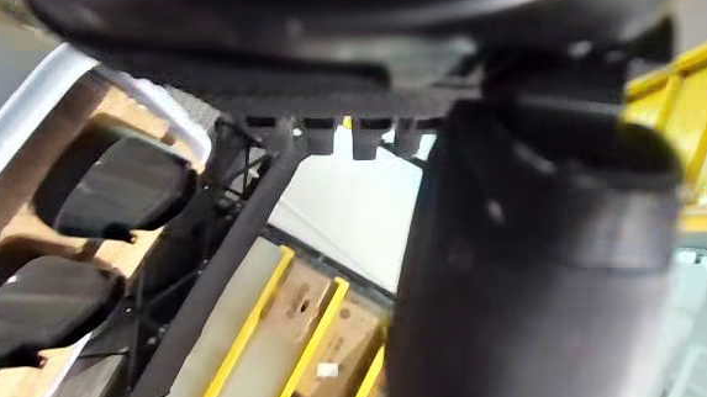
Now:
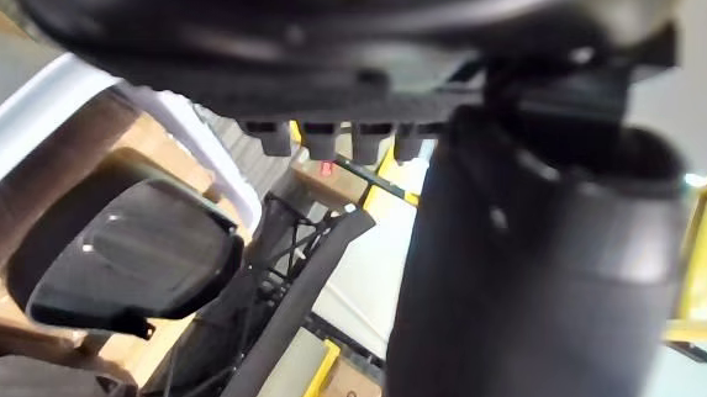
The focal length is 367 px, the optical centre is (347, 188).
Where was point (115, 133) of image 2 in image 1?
[93, 104]
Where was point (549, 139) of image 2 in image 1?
on the gripper
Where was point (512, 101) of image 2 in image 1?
on the gripper
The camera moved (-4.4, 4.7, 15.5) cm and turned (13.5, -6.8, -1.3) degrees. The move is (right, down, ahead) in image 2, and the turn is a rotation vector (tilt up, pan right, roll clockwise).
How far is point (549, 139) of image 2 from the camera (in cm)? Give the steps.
Match in image 1: it moves with the camera, so can't triangulate
Depth ≈ 5.1 cm
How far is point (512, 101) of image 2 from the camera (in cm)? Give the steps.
Match in image 1: it moves with the camera, so can't triangulate
Depth ≈ 5.4 cm
